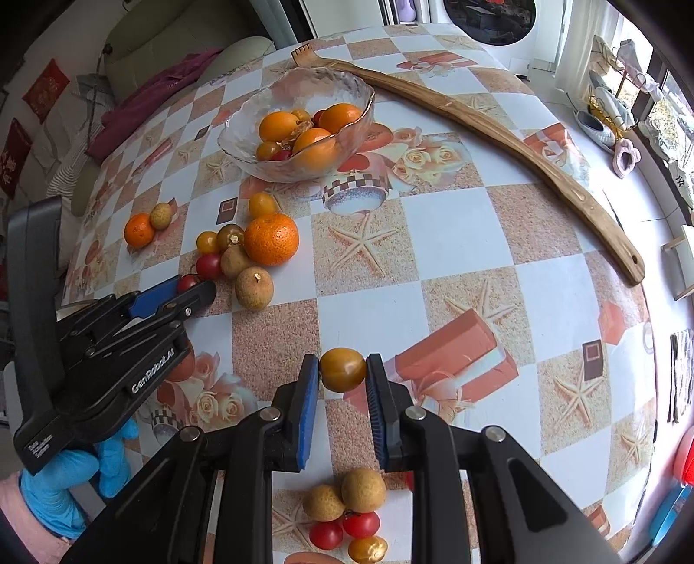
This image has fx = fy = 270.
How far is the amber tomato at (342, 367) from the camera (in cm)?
12.3
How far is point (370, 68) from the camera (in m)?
0.236
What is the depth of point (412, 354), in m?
0.148
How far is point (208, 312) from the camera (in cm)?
19.0
